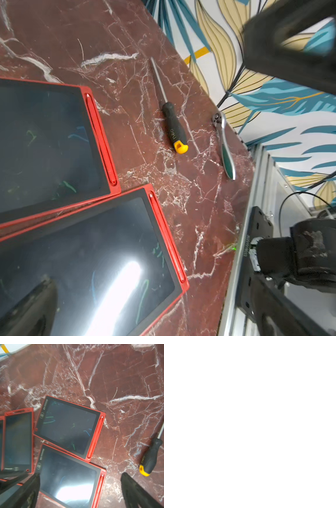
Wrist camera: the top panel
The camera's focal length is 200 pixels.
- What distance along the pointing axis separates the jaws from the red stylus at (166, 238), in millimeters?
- That'd be 140 mm.
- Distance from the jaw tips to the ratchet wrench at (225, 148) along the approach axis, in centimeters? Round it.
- Looks like 33 cm.
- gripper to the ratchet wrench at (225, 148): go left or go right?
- Pretty sure it's right.
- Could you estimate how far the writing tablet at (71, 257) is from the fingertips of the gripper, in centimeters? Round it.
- 13 cm from the fingertips.
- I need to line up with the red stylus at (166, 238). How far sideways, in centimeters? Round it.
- Estimate: 2 cm right.
